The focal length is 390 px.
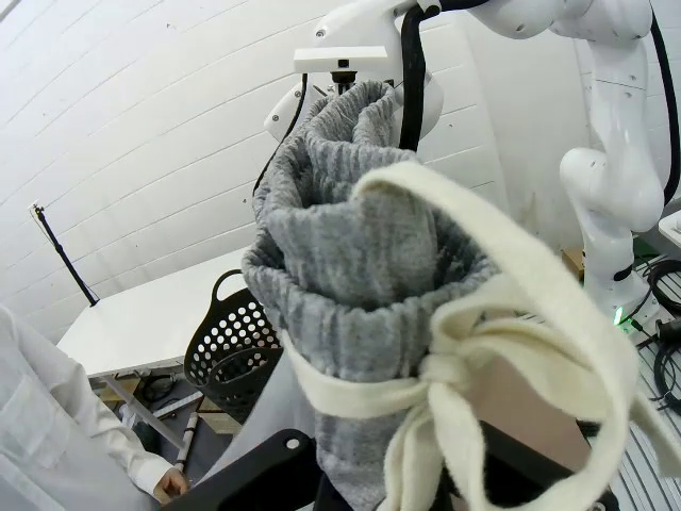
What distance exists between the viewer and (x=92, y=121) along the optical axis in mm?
1453

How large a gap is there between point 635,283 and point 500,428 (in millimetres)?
458

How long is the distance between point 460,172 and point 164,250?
4.729 feet

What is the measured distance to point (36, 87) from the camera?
4.378 feet

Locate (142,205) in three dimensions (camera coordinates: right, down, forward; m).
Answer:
(-0.941, -0.260, 1.655)

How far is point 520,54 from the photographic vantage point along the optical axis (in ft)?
4.42

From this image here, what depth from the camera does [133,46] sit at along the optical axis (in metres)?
1.32

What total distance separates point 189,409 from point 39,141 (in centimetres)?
178.1

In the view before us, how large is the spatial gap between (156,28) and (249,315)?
1370mm

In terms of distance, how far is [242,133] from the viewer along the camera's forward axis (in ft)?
5.00

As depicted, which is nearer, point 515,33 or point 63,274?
point 515,33

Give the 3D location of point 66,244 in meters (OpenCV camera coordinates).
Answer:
(-1.501, -0.090, 1.741)

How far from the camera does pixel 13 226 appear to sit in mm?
1668

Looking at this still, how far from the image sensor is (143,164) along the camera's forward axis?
5.132ft

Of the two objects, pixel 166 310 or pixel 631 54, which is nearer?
pixel 631 54

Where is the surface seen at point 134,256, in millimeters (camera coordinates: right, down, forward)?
(-1048, -24, 1778)

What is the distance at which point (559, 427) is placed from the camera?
0.47 meters

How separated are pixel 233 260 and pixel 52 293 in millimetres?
1488

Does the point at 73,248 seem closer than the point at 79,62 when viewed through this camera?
No

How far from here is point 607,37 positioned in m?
0.44

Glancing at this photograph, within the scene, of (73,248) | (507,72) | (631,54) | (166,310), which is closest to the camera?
(631,54)

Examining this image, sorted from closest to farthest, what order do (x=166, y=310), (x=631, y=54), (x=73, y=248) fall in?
1. (x=631, y=54)
2. (x=166, y=310)
3. (x=73, y=248)

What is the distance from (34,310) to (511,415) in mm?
2681
